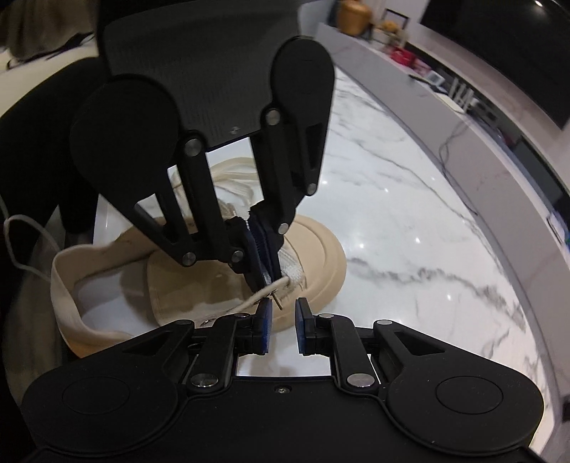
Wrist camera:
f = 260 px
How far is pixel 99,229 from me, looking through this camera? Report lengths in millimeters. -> Approximately 238 mm.
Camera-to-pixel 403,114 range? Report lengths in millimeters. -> Approximately 1481 mm.
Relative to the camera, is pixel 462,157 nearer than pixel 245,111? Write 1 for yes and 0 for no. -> 0
